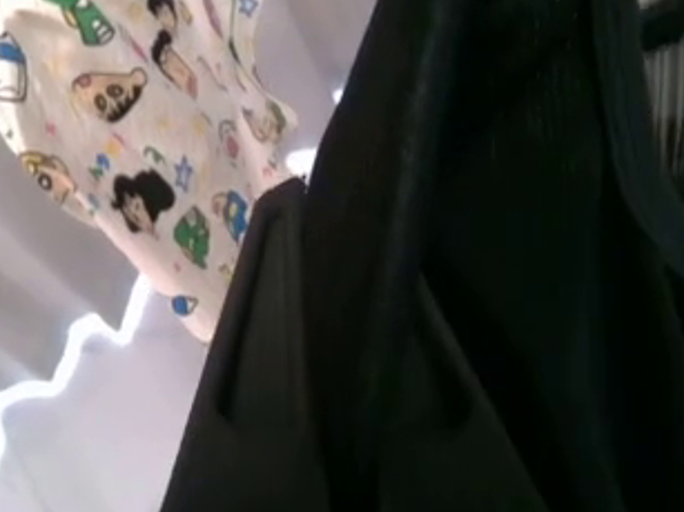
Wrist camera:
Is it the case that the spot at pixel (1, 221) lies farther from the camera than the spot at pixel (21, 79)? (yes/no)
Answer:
Yes.
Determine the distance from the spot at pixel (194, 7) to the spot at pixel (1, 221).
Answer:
About 25.8 inches.
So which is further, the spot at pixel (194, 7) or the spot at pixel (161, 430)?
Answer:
The spot at pixel (161, 430).
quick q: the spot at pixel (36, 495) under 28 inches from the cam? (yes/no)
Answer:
No.
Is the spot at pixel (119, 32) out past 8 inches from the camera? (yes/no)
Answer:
Yes.
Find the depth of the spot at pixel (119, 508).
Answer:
About 47.6 inches.
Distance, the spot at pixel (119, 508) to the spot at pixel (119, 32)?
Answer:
About 38.2 inches.
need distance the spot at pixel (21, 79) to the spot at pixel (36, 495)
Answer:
About 42.7 inches.
